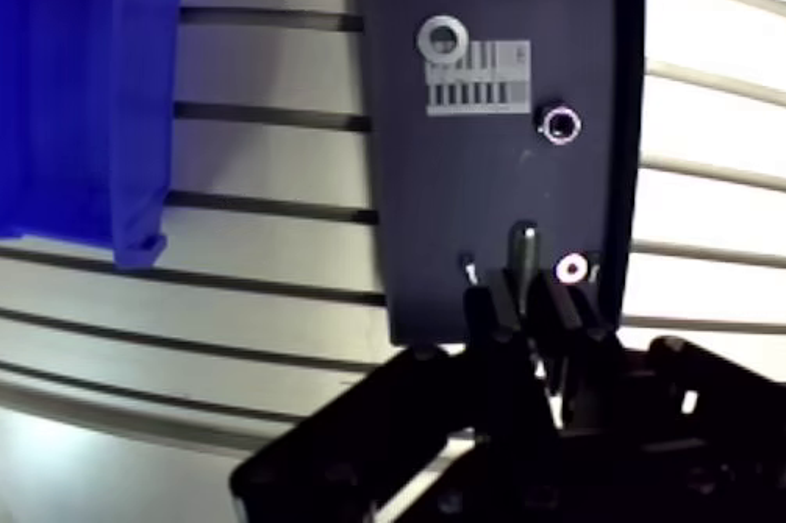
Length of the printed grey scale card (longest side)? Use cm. Roughly 5.0 cm
